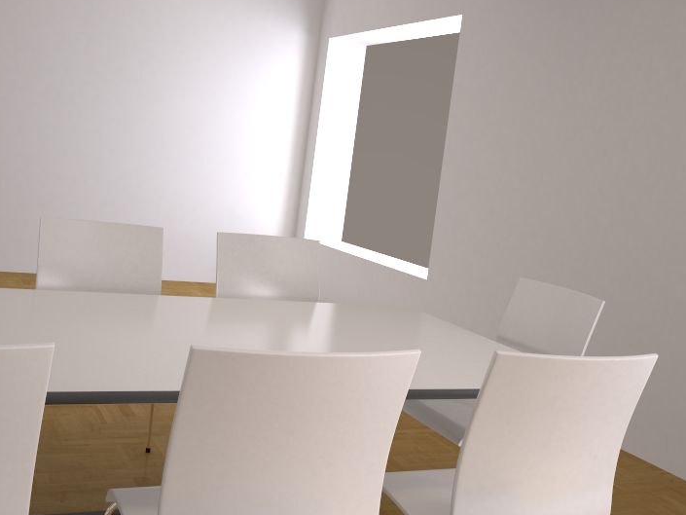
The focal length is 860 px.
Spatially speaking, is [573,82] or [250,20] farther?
[250,20]

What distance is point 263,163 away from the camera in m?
8.32

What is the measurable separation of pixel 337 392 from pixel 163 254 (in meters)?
6.59

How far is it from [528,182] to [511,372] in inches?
142

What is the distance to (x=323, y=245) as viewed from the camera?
7958 millimetres

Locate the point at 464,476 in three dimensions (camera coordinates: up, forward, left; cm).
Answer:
(-49, 194, -27)

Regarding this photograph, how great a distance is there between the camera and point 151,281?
3.50m

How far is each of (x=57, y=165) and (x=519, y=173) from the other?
4.17 m

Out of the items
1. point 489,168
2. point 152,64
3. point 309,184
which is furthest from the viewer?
point 309,184

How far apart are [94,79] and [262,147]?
165 centimetres

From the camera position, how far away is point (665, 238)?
4280mm

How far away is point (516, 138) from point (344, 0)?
315 cm

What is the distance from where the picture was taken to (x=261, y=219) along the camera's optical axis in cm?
840

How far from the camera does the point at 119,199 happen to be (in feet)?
25.6

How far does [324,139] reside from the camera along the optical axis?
8.30 metres

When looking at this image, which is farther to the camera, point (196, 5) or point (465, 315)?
point (196, 5)

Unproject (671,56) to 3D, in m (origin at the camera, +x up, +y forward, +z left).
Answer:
(1.02, 4.30, -1.68)

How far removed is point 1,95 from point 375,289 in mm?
3504

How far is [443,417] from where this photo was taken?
2940 mm

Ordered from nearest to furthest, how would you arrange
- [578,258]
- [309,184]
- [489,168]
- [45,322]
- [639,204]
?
[45,322]
[639,204]
[578,258]
[489,168]
[309,184]

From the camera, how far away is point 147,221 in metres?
7.94

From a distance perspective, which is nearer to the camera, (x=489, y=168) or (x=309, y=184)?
(x=489, y=168)

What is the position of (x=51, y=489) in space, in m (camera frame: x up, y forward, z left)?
(-0.82, 3.16, 1.04)
